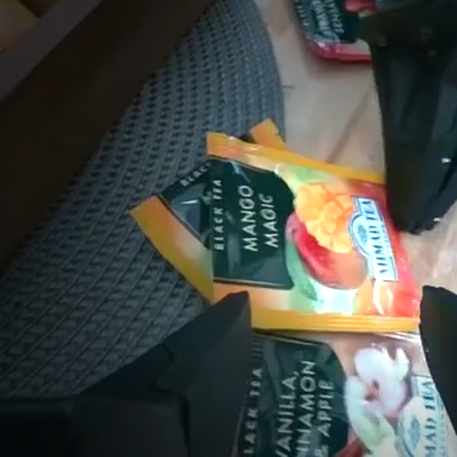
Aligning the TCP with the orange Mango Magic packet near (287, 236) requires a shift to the left.
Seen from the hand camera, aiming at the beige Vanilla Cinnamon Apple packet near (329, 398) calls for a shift down.
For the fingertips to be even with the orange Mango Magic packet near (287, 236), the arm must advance 0.038 metres.
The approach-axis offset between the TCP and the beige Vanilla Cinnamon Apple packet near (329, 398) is 0.005 metres.
